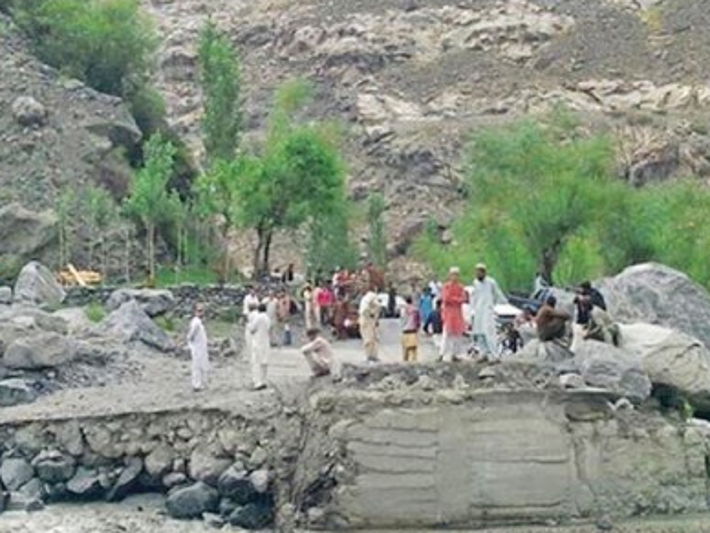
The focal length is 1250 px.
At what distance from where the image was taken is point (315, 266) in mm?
42671

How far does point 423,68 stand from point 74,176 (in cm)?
3574

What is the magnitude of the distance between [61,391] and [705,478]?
9420 mm

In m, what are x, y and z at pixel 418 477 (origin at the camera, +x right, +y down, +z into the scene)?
(0.73, 2.42, 14.35)

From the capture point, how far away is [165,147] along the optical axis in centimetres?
3714

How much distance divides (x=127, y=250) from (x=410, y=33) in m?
40.1

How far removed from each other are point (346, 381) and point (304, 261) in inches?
1228

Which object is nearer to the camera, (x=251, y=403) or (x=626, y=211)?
(x=251, y=403)

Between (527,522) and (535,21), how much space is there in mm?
59975

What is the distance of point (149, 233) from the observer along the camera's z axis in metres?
34.7

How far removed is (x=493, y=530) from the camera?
1425 cm

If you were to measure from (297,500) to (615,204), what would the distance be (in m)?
21.4

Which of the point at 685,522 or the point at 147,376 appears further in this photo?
the point at 147,376

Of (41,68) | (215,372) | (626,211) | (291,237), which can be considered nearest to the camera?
(215,372)

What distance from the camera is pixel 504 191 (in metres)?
35.6

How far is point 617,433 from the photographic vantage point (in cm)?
1491

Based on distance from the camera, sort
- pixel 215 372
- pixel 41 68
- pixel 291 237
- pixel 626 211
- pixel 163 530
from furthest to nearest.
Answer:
pixel 291 237
pixel 41 68
pixel 626 211
pixel 215 372
pixel 163 530

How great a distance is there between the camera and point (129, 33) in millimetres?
43468

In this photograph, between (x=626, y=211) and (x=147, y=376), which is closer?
(x=147, y=376)

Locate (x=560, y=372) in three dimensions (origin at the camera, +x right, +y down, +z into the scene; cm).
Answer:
(252, 130, 1535)

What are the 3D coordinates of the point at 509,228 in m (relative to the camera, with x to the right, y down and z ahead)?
(4.30, -1.06, 35.06)

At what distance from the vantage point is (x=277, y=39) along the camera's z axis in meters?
75.1

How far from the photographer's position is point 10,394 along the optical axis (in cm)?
1825
